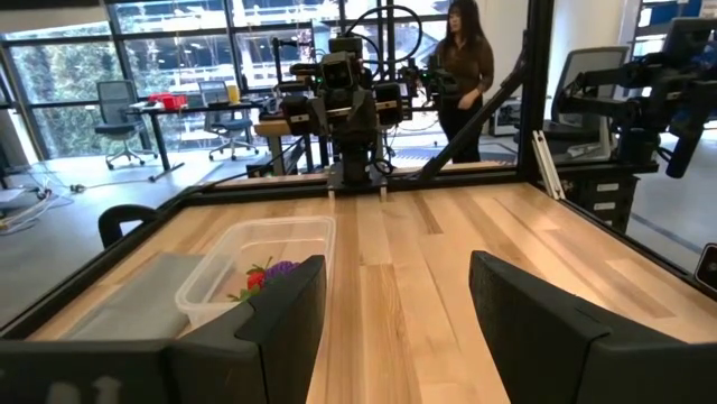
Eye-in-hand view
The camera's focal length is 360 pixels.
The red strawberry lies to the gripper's left.
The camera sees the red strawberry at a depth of 41 centimetres.
